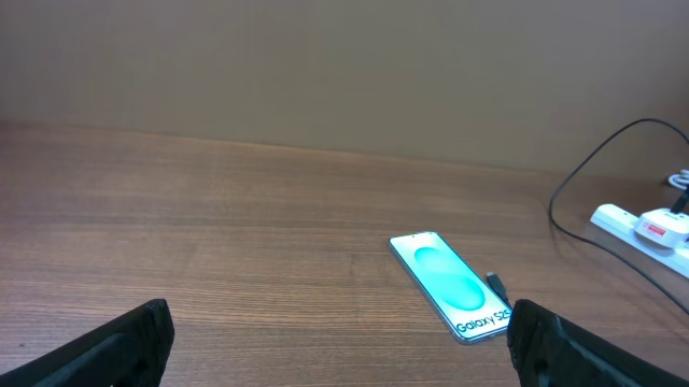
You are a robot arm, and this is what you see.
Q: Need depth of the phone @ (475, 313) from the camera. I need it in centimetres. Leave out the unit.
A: 32.6
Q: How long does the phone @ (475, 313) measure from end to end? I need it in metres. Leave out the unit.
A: 0.143
